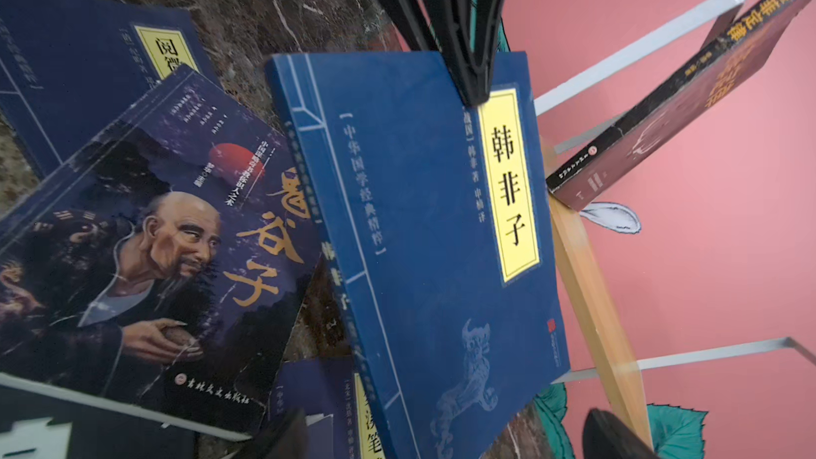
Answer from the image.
> Suppose this photo were printed on window glass so it reads correctly from indoors. Seen from indoors, is the navy book at (424, 177) to the left or right of the portrait book at (140, 276)?
right
> If this photo were printed on thin paper and viewed from the back against a light, which side would the portrait book at (140, 276) be on, left or right?
right
